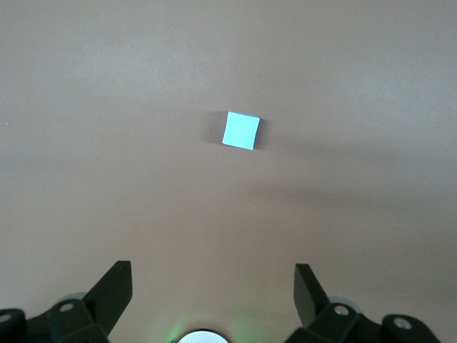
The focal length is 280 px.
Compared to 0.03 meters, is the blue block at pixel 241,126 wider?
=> yes
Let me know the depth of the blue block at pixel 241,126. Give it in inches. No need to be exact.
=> 20 inches
